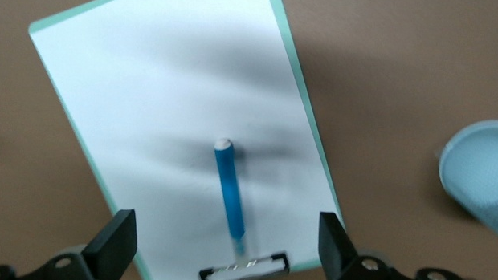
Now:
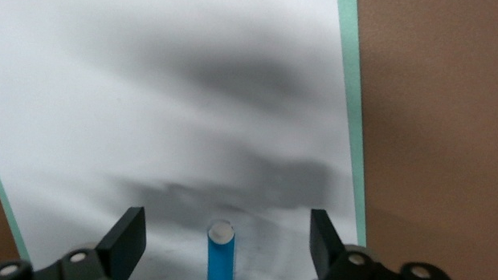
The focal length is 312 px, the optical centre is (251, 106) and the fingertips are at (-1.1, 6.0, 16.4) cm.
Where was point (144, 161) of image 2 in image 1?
[175, 121]
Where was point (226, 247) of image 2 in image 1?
[226, 151]
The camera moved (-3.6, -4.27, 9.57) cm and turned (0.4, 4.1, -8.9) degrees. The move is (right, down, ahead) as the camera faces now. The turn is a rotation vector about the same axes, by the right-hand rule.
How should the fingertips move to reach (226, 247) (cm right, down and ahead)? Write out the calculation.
Match in image 1: (226, 151)
Lens distortion: small
Without the rotation = (226, 151) rotated by (-0.4, -4.1, 8.9) degrees = (196, 147)
Parallax in y = 147 - 247 = -100 px
Pixels from centre = 147 - 106 = 41 px
Depth = (focal length * move down - pixels from centre * move ahead) / parallax = (312 * (-4.27) - 41 * 9.57) / (-100) = (-1332.24 - 392.37) / (-100) = -1724.61 / (-100) = 17.2 cm
Right of the camera = (x - centre x) * depth / focal length = (226 - 251) * 17.2 / 312 = -1.4 cm
Down from the camera = (y - centre y) * depth / focal length = (247 - 106) * 17.2 / 312 = 7.8 cm
Offset = (right, down, depth) - fingertips = (-1.4, 7.8, 17.2) - (-1.1, 6.0, 16.4) = (-0.3, 1.8, 0.8) cm
Between the fingers? no
